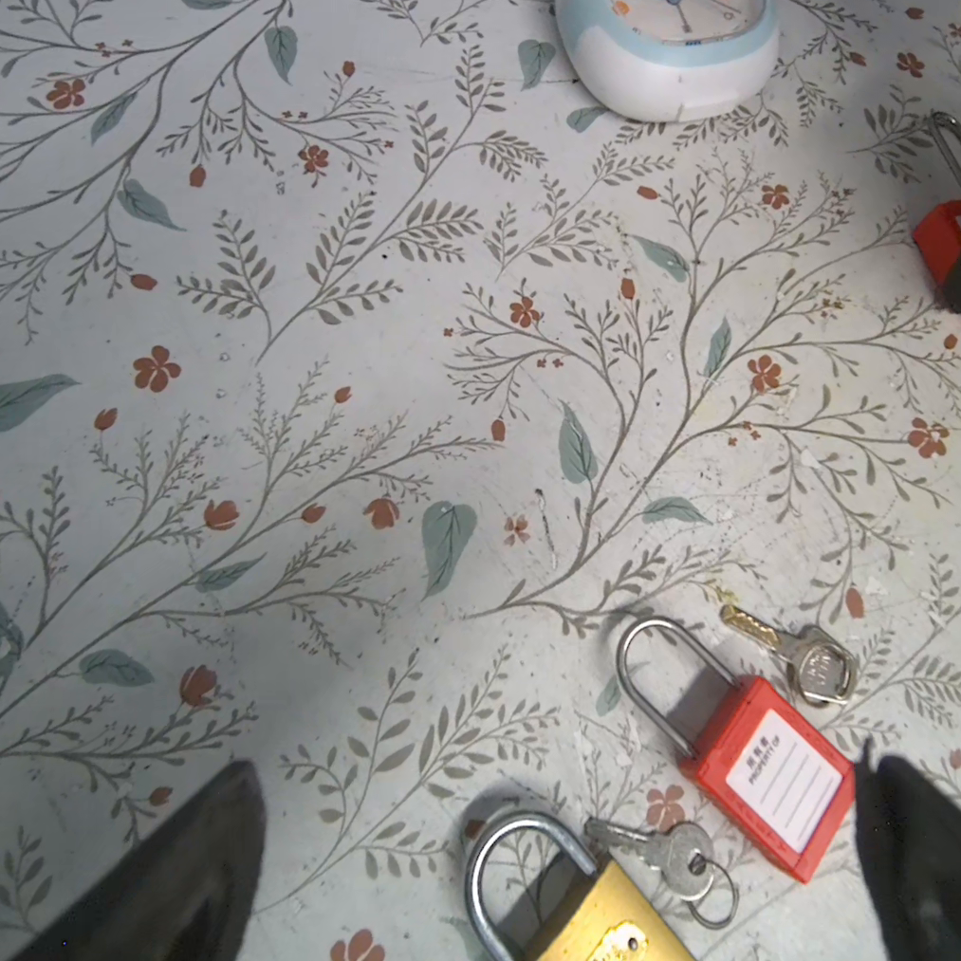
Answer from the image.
If the photo were rotated 180 degrees, would the lock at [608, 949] be to the right or left of the key at [823, 669]? Answer: right
Sweeping a vertical line from the image's left edge toward its right, would it reach the key at [823, 669] before the lock? Answer: no
